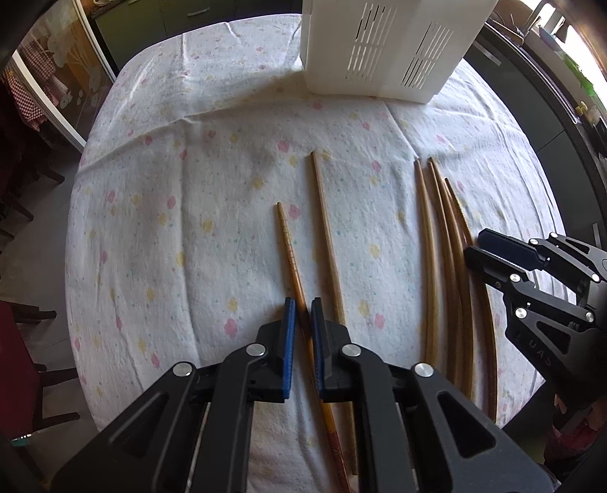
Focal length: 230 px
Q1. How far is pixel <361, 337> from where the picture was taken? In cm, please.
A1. 12.7 centimetres

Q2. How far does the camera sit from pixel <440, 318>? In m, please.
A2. 0.132 metres

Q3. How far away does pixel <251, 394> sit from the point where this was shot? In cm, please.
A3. 6.5 centimetres

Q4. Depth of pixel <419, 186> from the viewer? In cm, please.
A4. 15.4 centimetres

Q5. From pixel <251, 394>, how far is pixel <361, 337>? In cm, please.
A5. 8.1 centimetres

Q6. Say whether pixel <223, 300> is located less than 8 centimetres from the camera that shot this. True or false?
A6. False

